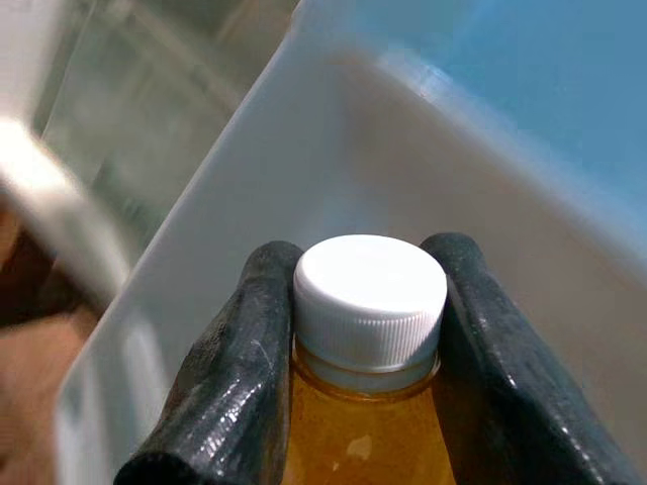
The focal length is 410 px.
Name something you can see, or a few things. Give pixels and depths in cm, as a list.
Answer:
- white cap (369, 303): 6.6 cm

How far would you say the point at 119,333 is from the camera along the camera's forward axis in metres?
0.279

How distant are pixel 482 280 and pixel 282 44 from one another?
0.598ft

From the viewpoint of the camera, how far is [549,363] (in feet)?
0.197

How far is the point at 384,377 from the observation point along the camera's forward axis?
69 mm

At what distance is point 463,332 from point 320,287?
0.95 inches

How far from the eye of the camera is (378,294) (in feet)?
0.223

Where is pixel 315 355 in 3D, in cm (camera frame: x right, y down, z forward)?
(-0.1, 2.0, 7.1)

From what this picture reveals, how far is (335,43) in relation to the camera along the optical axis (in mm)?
203

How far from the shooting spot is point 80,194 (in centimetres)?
55.5

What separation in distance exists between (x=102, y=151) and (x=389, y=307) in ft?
1.938

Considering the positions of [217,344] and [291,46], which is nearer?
[217,344]

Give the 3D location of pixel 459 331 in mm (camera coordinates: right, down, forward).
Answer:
(23, 15, 66)

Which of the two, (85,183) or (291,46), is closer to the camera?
(291,46)

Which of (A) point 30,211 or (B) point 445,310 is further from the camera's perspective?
(A) point 30,211

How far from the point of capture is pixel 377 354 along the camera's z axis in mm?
67

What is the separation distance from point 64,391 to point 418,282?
1.079 ft

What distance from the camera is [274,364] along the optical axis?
2.38 inches
